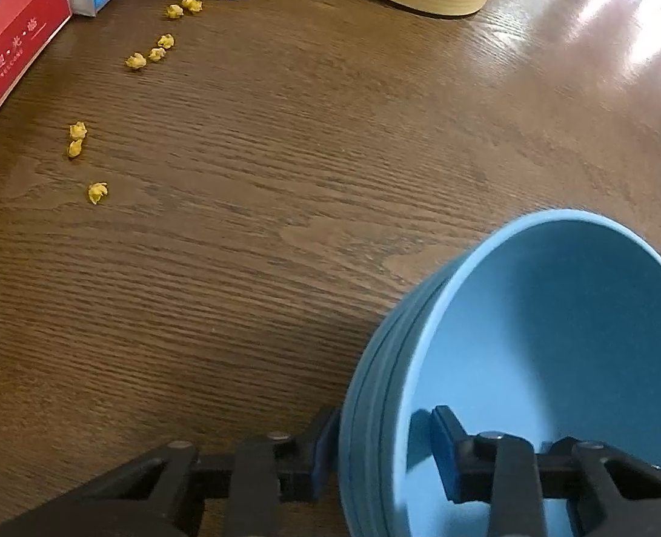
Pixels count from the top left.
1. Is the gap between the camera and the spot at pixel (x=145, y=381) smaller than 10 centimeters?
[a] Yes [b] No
b
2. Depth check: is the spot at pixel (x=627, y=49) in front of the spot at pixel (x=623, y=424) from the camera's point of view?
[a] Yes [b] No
b
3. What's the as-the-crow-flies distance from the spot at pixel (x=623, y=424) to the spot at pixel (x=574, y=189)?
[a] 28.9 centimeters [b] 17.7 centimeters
b
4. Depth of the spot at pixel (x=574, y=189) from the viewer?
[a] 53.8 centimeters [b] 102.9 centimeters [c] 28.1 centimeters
c
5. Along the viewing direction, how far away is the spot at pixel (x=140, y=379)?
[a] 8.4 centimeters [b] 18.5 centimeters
b
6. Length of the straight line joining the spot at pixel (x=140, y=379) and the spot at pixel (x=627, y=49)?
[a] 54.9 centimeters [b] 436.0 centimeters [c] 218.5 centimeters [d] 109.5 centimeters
a
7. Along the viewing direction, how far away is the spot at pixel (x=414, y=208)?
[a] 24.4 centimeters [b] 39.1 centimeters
a
